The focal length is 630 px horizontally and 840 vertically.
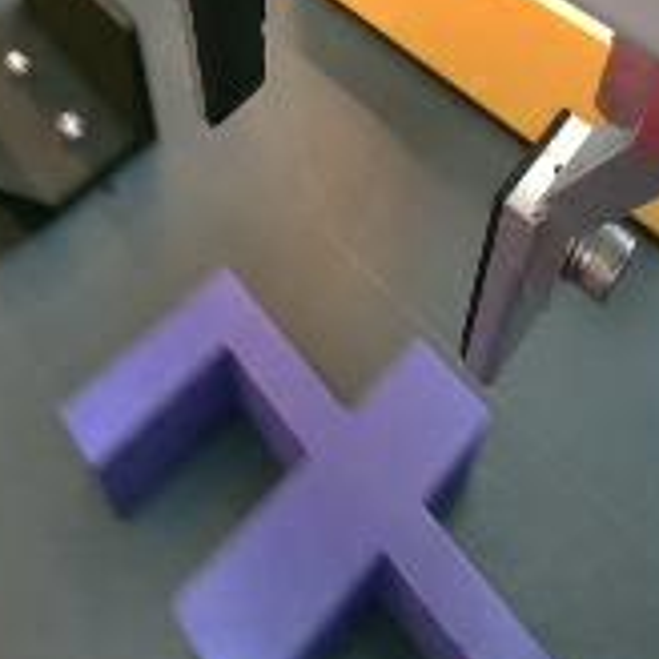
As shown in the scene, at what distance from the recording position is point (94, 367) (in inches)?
9.48

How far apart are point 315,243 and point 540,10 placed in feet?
0.384

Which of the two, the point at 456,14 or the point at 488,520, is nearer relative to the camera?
the point at 488,520

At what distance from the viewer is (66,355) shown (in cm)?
24.3

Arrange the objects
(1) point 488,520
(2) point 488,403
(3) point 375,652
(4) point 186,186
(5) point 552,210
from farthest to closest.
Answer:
1. (4) point 186,186
2. (2) point 488,403
3. (1) point 488,520
4. (3) point 375,652
5. (5) point 552,210

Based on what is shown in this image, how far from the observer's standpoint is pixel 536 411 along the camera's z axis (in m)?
0.233

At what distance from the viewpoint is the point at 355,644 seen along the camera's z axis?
0.195m

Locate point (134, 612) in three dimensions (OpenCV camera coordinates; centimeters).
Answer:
(-6.3, 6.8, 19.9)

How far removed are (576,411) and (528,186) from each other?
136 millimetres

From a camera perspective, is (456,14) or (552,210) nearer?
(552,210)

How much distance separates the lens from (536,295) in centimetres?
12.1

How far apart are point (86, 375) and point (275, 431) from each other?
0.267 ft

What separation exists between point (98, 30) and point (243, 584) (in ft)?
0.660

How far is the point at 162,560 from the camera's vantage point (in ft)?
0.679

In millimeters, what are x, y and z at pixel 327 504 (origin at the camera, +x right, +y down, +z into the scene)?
(-1, 39, 184)

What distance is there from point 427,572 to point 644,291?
5.74 inches

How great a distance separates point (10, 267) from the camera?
26.3 cm

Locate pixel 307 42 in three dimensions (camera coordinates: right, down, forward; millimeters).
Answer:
(-12, -114, 332)

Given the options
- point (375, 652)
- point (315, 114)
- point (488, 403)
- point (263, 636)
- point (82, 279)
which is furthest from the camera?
point (315, 114)

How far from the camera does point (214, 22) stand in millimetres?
163

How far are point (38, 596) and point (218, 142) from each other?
16.9cm

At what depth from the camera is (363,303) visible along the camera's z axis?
0.255 m

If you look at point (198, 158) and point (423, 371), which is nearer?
point (423, 371)
